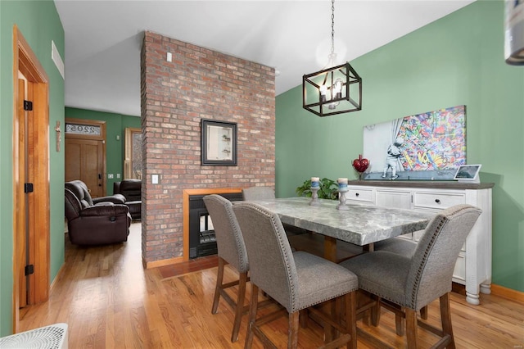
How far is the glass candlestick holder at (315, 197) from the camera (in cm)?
228.1
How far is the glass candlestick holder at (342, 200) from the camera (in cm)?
190.9
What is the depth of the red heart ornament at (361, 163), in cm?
335.2
